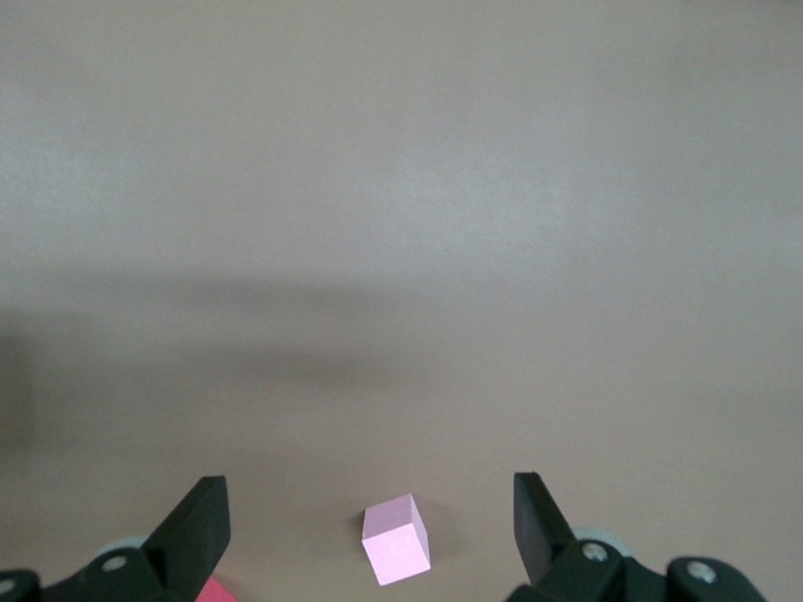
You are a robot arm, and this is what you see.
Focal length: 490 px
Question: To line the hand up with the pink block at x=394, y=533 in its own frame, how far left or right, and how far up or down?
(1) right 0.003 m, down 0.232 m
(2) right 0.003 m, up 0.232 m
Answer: 1

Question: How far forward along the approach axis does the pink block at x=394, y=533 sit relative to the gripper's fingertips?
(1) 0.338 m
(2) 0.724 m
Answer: 1

